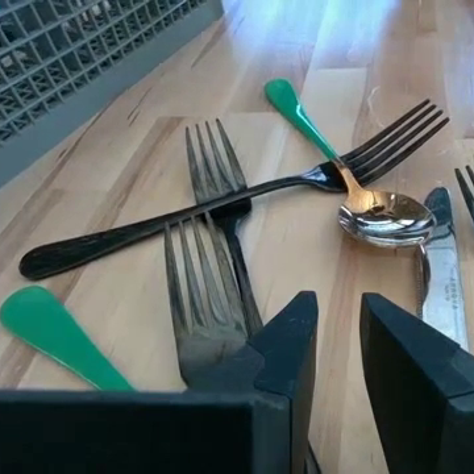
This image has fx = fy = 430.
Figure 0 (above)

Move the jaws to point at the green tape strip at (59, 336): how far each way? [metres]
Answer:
0.107 m left / 0.039 m down
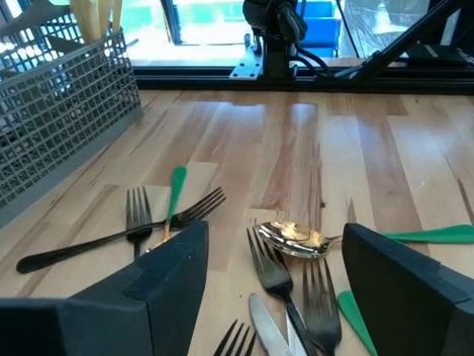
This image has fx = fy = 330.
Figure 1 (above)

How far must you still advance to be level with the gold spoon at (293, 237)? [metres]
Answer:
0.161 m
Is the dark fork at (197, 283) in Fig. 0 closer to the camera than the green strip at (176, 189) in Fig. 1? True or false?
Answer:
true
